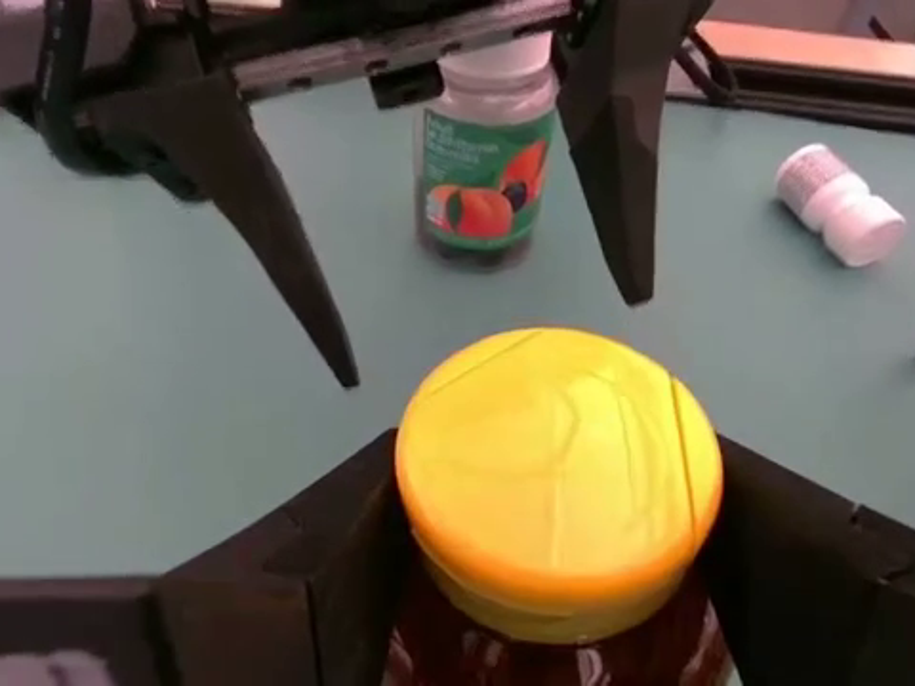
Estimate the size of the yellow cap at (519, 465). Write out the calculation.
True span ~ 4.3 cm
Endpoints: (409, 402), (689, 562)
Span in pixels = sqrt((689 - 409)**2 + (562 - 402)**2) = 322 px
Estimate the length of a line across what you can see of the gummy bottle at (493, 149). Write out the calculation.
True span ~ 5.6 cm
Endpoints: (414, 149), (548, 149)
Span in pixels = 548 - 414 = 134 px
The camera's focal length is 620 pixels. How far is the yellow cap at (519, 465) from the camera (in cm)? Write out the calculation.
Depth = focal length * true span / span in pixels = 620 * 4.3 / 322 = 8.3 cm
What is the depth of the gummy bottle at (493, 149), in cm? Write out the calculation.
Depth = focal length * true span / span in pixels = 620 * 5.6 / 134 = 25.9 cm
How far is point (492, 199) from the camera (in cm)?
26.7
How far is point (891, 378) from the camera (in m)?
0.28
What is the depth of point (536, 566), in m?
0.08
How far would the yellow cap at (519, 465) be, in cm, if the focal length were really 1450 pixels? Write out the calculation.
Depth = focal length * true span / span in pixels = 1450 * 4.3 / 322 = 19.4 cm
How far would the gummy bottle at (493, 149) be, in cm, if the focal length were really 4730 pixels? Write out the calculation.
Depth = focal length * true span / span in pixels = 4730 * 5.6 / 134 = 197.7 cm
